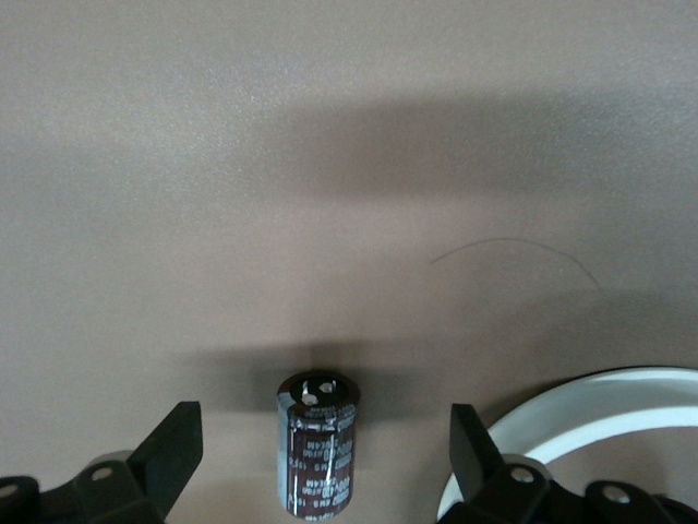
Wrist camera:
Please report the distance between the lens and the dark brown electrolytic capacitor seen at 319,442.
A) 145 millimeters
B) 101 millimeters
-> A) 145 millimeters
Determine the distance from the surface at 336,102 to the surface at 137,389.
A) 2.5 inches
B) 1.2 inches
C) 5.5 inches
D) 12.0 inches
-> C) 5.5 inches
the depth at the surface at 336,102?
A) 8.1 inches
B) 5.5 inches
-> B) 5.5 inches
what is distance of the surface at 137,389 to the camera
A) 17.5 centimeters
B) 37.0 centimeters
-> A) 17.5 centimeters
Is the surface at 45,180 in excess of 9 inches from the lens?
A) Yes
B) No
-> B) No
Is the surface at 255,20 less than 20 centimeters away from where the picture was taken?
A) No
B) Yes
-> B) Yes
